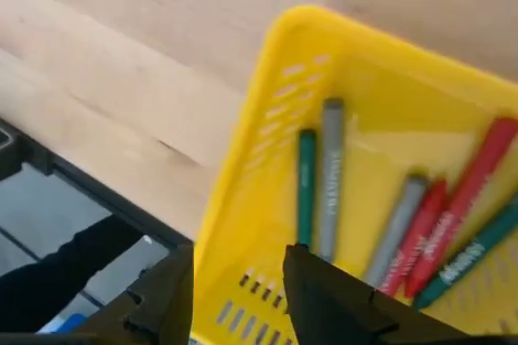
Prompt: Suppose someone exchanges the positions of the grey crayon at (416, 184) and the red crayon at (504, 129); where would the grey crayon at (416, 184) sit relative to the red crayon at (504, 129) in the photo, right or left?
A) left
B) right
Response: B

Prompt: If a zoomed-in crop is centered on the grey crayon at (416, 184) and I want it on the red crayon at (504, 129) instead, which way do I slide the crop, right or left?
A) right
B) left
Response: A

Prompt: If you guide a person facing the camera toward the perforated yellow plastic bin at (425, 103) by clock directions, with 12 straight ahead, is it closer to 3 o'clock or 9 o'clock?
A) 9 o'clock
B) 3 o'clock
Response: A

